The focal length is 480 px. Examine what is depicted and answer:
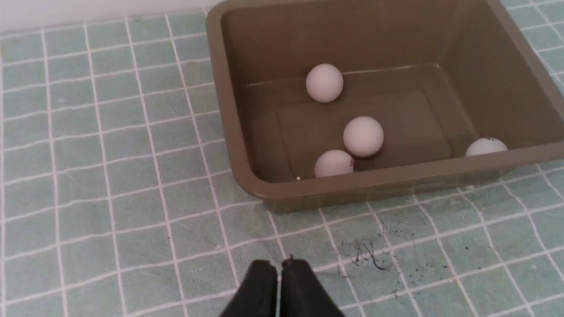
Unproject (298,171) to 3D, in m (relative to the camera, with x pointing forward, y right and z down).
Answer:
(0.478, 0.017, 0.013)

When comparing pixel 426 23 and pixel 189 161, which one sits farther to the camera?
pixel 426 23

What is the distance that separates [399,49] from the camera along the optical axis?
0.551 m

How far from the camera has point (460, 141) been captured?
0.513 m

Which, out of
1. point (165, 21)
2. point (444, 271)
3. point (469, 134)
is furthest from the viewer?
point (165, 21)

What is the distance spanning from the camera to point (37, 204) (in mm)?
436

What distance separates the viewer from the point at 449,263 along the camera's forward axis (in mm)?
434

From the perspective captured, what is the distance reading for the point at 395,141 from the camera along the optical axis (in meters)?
0.509

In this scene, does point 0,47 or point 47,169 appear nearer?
point 47,169

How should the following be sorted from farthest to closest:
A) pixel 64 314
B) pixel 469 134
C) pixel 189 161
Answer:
pixel 469 134 > pixel 189 161 > pixel 64 314

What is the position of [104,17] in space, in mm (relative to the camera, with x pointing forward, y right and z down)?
(582, -216, -171)

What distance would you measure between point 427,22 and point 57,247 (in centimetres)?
43.7

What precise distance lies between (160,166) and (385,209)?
0.223 metres

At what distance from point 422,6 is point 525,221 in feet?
0.793

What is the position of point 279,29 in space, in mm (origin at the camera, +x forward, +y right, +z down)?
(496, -3, -133)

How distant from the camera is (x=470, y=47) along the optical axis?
0.518 meters

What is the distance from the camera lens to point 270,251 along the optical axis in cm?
42.5

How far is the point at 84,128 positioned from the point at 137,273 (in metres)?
0.174

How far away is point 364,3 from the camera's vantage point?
49.6 centimetres

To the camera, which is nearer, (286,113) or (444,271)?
(444,271)

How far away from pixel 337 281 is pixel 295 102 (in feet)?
0.684

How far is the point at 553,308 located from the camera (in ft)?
1.370

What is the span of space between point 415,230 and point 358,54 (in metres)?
0.213
